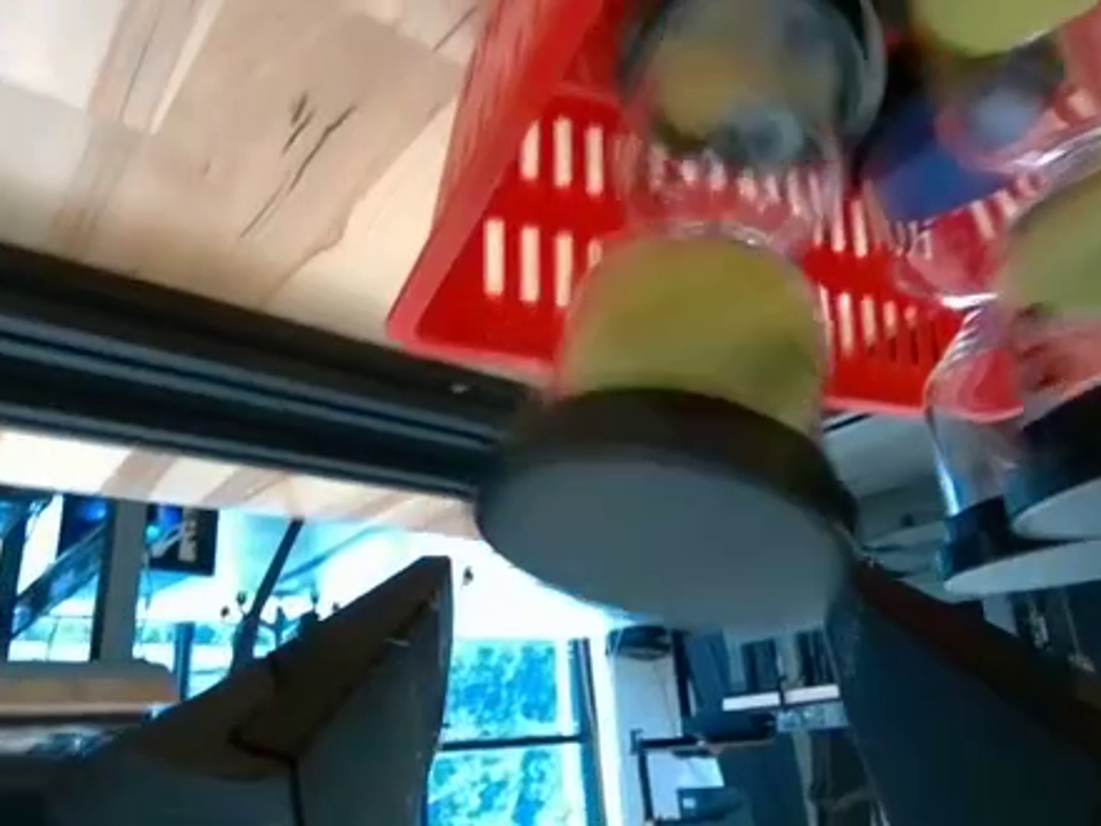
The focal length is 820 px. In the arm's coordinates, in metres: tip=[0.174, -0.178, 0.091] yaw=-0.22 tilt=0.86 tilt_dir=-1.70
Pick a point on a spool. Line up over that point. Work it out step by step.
Spool: at (676, 426)
Spot straight below the gripper: (643, 594)
Offset right in the picture: about 0.004 m
Offset up in the picture: about 0.023 m
Picture right, in the arm's axes = (cos(yaw), sin(yaw)) = (cos(-0.22), sin(-0.22)) = (0.976, -0.218)
Picture up, in the arm's axes = (-sin(yaw), cos(yaw)) = (0.218, 0.976)
Move = offset right * picture right + offset up * picture up = 0.004 * (0.976, -0.218) + 0.023 * (0.218, 0.976) = (0.009, 0.022) m
Target = tip + move = (0.174, -0.178) + (0.009, 0.022) = (0.183, -0.156) m
Distance to move = sqrt(0.009^2 + 0.022^2) = 0.024 m
Already lined up (within 0.02 m)? 0.024 >= 0.02, so no
